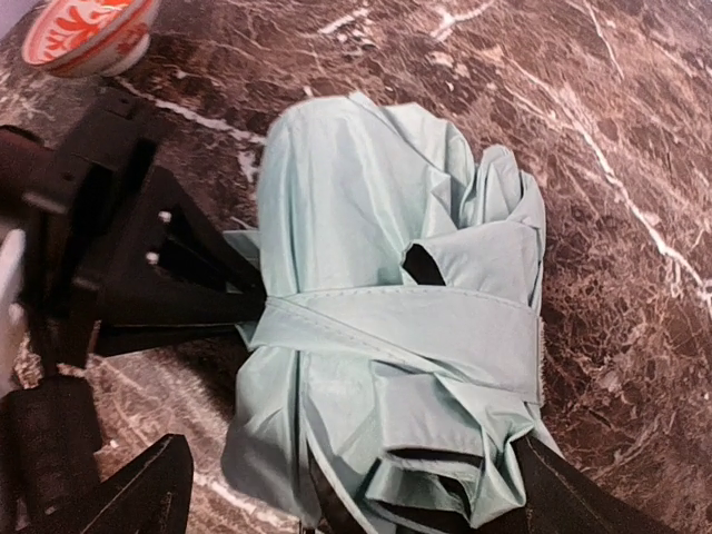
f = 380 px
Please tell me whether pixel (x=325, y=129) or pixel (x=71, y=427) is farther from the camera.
Pixel (x=325, y=129).
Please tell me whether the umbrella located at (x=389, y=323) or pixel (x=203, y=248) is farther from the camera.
Pixel (x=203, y=248).
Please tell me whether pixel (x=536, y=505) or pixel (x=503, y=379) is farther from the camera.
Pixel (x=503, y=379).
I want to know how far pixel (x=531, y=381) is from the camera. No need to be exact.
4 inches.
